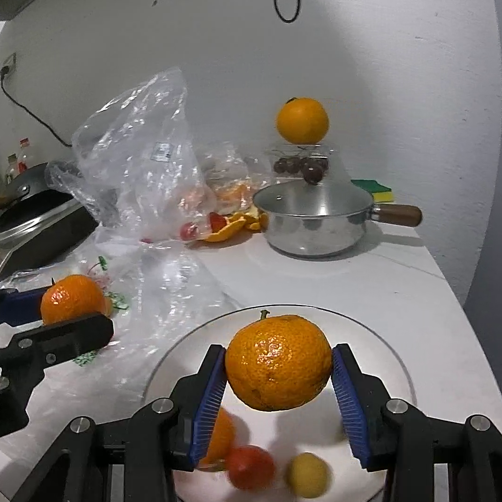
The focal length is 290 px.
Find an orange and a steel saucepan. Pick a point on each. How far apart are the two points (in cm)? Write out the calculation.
Orange: at (278, 361), depth ≈ 10.0 cm
Steel saucepan: at (307, 221), depth ≈ 32.9 cm
Difference across the image ≈ 9.9 cm
Depth difference = 32.9 - 10.0 = 22.9 cm
Distance = √(difference across the image² + depth difference²) = √(9.9² + 22.9²) = 24.9 cm
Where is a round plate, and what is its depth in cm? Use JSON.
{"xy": [312, 428], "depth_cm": 16.9}
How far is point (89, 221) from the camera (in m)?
0.495
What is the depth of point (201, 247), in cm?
41.1
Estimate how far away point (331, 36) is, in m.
0.443
